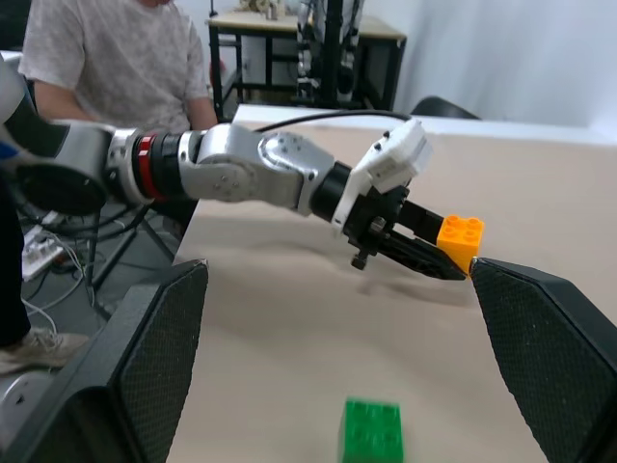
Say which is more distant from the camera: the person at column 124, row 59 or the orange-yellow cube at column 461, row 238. person
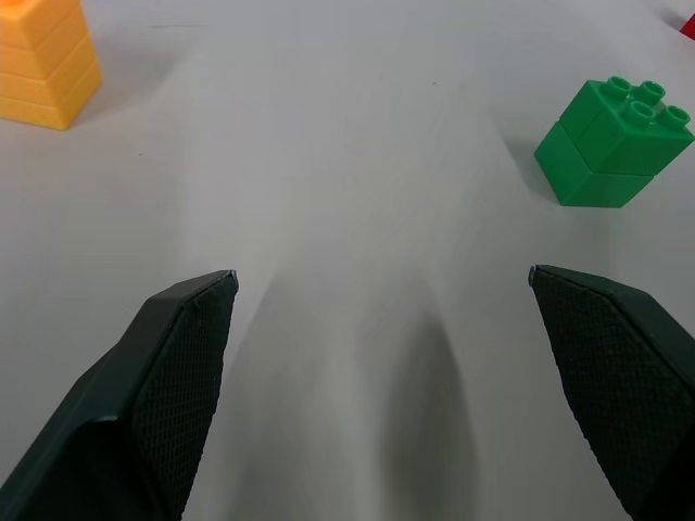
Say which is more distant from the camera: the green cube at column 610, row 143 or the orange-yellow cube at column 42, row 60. green cube
